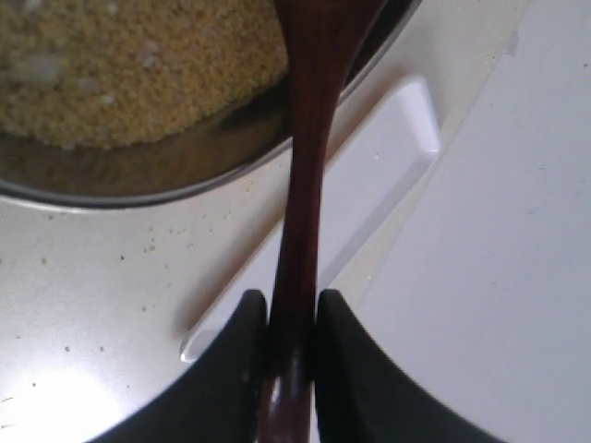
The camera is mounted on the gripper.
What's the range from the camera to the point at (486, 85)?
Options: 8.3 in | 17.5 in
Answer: 17.5 in
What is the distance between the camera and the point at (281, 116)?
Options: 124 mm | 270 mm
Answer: 124 mm
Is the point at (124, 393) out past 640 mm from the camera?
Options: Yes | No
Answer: No
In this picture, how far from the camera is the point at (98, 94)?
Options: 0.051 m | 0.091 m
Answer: 0.091 m
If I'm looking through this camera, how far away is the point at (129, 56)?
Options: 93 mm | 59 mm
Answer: 93 mm
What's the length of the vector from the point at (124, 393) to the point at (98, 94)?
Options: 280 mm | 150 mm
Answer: 280 mm
